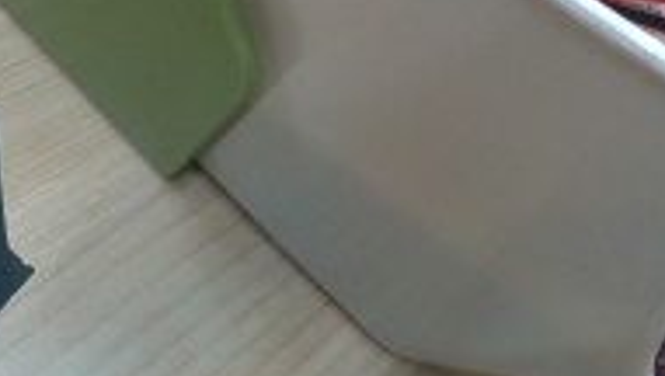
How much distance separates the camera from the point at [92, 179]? about 7.5 inches
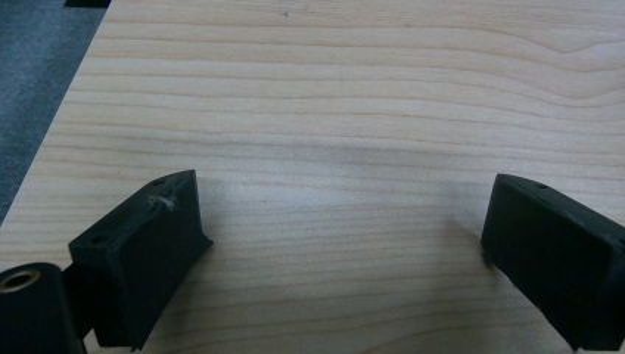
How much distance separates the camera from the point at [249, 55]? about 5.3 inches
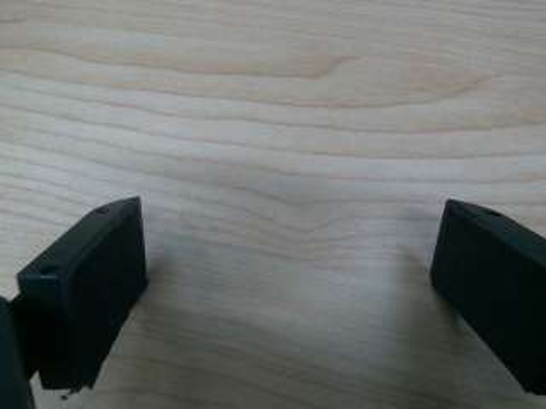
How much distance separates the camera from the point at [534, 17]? about 6.2 inches
